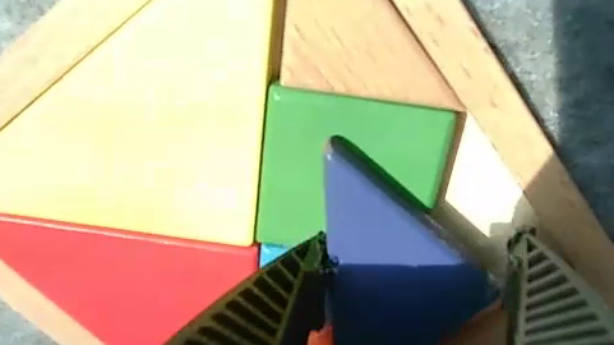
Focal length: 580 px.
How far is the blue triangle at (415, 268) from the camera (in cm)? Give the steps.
Physical size ≈ 2.9 cm
Opposite edges: (333, 271), (480, 266)
Size in the image = √((480 − 333)² + (271 − 266)²) = 147 px
Depth = focal length × physical size / size in the image = 580 × 2.9 / 147 = 11.4 cm
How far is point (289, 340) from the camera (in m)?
0.102
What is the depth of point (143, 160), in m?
0.114
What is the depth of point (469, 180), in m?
0.119
